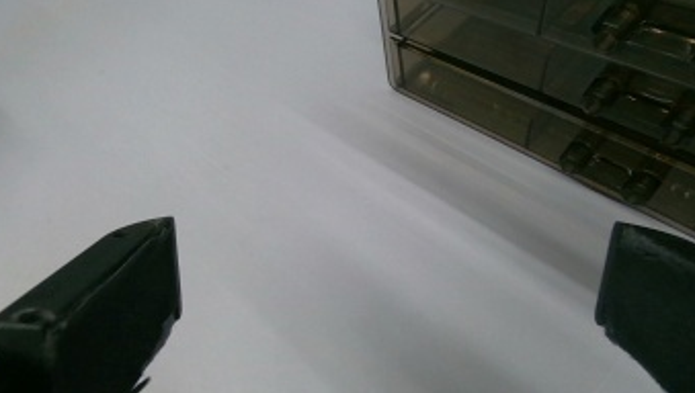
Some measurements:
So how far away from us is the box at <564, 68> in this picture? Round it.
0.16 m

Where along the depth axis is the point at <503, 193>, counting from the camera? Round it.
0.20 m

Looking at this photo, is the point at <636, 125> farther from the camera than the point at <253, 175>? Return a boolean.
false

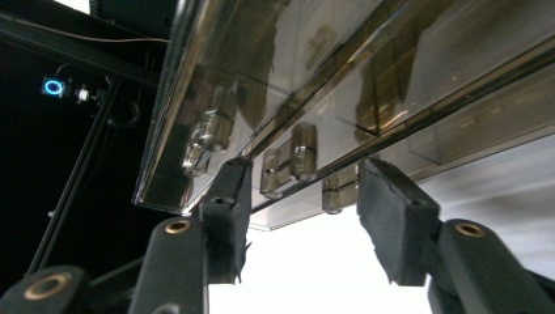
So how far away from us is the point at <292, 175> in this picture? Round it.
0.09 m

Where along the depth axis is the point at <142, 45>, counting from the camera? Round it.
1.11 m

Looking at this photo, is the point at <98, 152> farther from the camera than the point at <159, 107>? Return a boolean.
true

